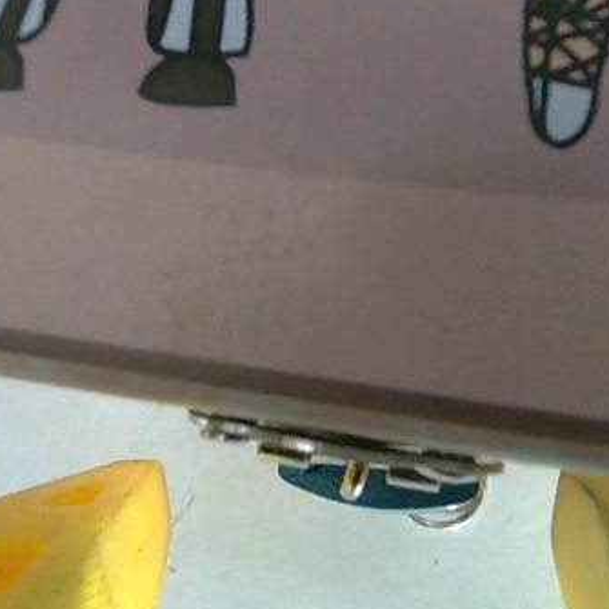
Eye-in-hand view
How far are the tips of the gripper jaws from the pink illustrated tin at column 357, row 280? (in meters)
0.058
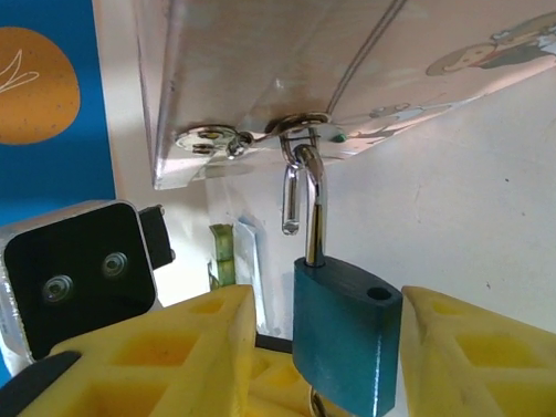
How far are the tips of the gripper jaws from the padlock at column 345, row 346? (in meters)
0.010
